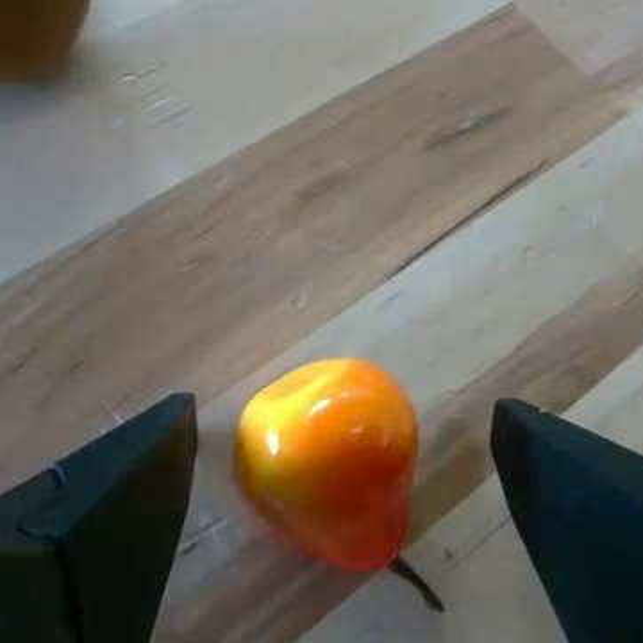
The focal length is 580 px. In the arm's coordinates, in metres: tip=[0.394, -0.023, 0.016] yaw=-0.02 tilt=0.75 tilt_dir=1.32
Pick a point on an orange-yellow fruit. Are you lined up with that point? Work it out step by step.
Orange-yellow fruit: pixel (329, 429)
Spot straight below the gripper: (341, 427)
Offset right in the picture ≈ -0.007 m
Offset up in the picture ≈ -0.004 m
Picture right, in the arm's axes = (cos(yaw), sin(yaw)) = (cos(-0.02), sin(-0.02)) = (1.000, -0.020)
Picture up, in the arm's axes = (-sin(yaw), cos(yaw)) = (0.020, 1.000)
Move = offset right × picture right + offset up × picture up = -0.007 × (1.000, -0.020) + (-0.004) × (0.020, 1.000) = (-0.007, -0.004) m
New position = tip + move = (0.394, -0.023) + (-0.007, -0.004) = (0.387, -0.027) m
Length of the move = √((-0.007)² + (-0.004)²) = 0.008 m
Lined up (within 0.02 m)? 0.008 < 0.02, so yes
